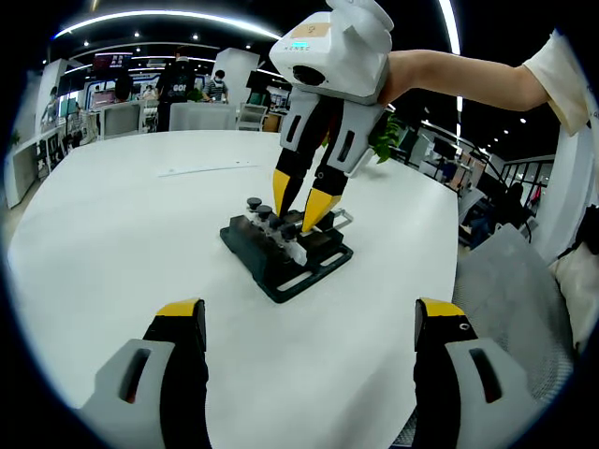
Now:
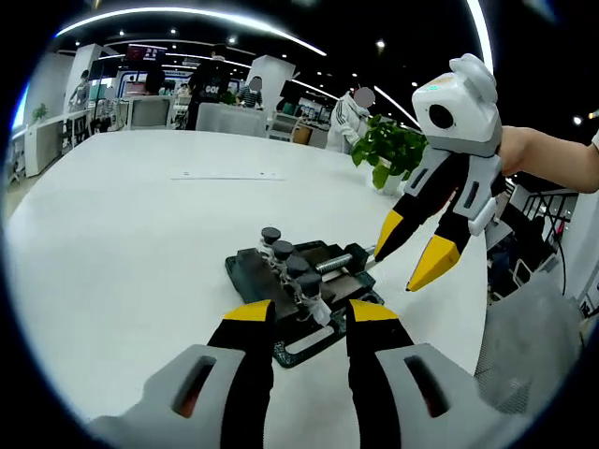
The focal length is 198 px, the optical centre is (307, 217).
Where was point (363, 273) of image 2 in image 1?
[332, 230]
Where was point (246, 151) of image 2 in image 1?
[220, 144]
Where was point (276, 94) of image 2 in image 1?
[242, 85]
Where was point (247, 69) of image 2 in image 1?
[211, 64]
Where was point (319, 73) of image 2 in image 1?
hidden
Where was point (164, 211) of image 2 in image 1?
[159, 203]
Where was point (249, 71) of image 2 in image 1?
[213, 65]
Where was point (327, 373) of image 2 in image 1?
[312, 306]
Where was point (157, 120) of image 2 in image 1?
[129, 126]
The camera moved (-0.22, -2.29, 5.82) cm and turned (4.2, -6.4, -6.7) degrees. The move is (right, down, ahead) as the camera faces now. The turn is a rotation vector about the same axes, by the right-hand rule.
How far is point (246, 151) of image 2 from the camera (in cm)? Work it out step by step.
Match in image 1: (220, 144)
Lens distortion: too large to triangulate
Estimated depth ≈ 68.6 cm
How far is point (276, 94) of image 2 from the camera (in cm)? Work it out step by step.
Match in image 1: (242, 85)
Lens distortion: too large to triangulate
Estimated depth ≈ 467.5 cm
